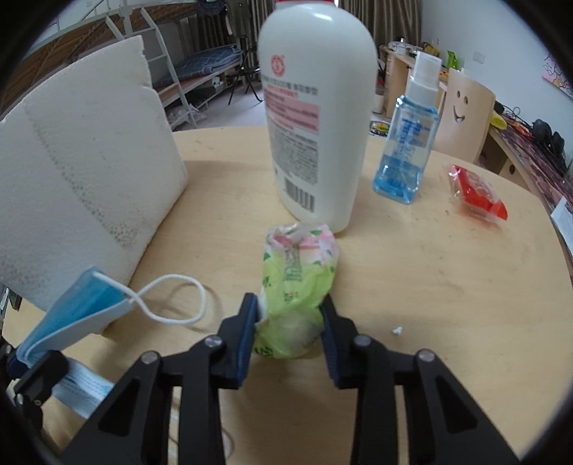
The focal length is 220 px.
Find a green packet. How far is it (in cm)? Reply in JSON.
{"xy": [297, 286], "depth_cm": 10.1}
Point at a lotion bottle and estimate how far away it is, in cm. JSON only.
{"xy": [315, 114], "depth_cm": 8.3}
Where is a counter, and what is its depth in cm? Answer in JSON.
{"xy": [430, 286], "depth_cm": 12.7}
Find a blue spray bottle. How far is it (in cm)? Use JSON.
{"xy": [405, 143], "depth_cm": 12.9}
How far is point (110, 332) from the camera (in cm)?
11.8
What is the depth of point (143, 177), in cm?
13.3
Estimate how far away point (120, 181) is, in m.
0.112
